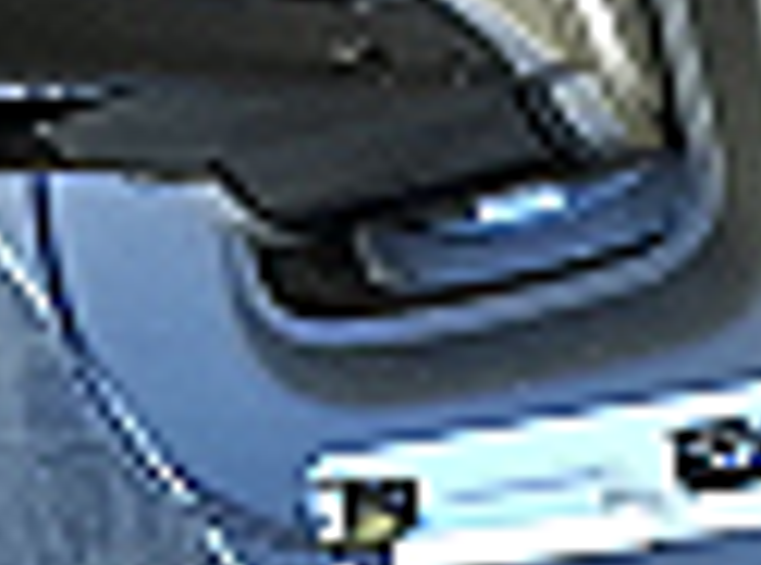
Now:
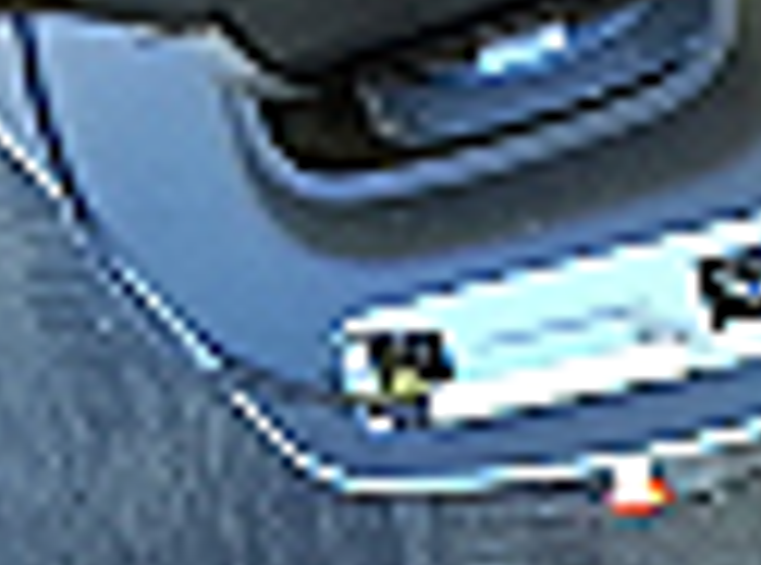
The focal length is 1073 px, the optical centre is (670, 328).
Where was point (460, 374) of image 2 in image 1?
[428, 524]
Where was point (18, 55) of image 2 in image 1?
[29, 179]
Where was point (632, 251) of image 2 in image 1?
[617, 411]
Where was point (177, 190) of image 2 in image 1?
[168, 321]
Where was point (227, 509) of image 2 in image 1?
out of view
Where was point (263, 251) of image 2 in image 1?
[246, 387]
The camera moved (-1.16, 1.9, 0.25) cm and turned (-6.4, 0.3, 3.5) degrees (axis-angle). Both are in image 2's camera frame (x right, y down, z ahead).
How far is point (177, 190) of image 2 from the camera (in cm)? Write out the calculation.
Same point in image 1: (168, 321)
Lens distortion: small
With the camera's turn undone = (168, 321) rotated by (6.4, -0.3, -3.5) degrees = (155, 232)
Parallax in y = 232 − 190 = 42 px
Pixels from centre = 232 − 328 = -96 px
Depth = (focal length × move down − pixels from centre × move ahead) ÷ parallax = (1073 × 1.9 − (-96) × 0.25) ÷ 42 = (2038.7 − (-24)) ÷ 42 = 2062.7 ÷ 42 = 49.1 cm
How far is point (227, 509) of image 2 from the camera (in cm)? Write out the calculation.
Same point in image 1: out of view, so can't triangulate
Estimated depth ≈ 88.7 cm
